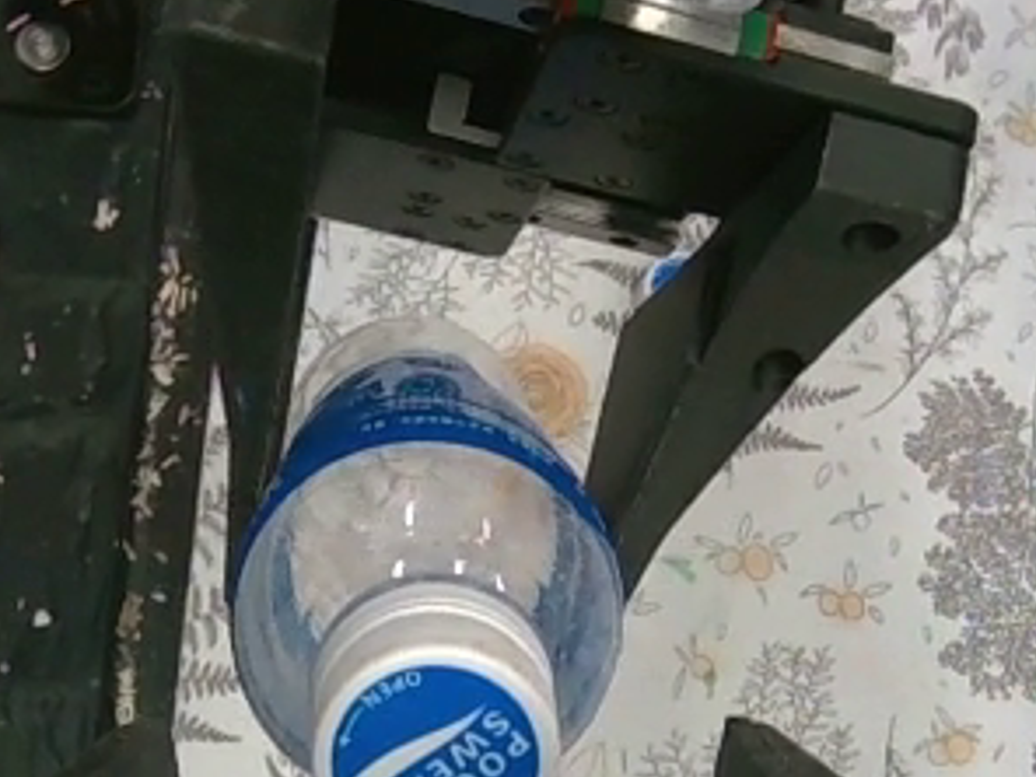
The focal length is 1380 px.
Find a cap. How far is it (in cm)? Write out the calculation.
Pixel: (432, 698)
Edges: (313, 726), (558, 726)
Span in pixels = 558 - 313 = 245 px
Actual span ~ 2.9 cm
Distance from the camera = focal length * actual span / span in pixels = 1380 * 2.9 / 245 = 16.3 cm
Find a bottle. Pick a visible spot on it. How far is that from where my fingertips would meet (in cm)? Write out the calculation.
Where the fingertips would meet: pixel (447, 752), depth ~ 14.9 cm
Bottle: pixel (432, 575), depth ~ 18.2 cm
Forward = object depth - fingertip depth = 18.2 - 14.9 = 3.3 cm
Right of the fingertips ~ -0.2 cm
Down from the fingertips ~ -1.9 cm
Distance = sqrt(forward**2 + right**2 + down**2) = sqrt(3.3**2 + (-0.2)**2 + (-1.9)**2) = 3.8 cm
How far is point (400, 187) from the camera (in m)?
0.25
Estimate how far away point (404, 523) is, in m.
0.19
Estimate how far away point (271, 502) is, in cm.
20.7
